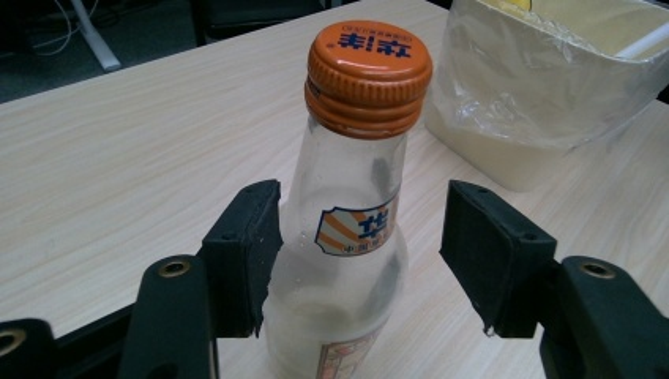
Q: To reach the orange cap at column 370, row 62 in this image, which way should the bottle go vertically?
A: up
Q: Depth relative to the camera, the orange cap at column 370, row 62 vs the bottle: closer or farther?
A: closer
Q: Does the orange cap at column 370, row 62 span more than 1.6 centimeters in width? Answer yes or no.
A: Yes.
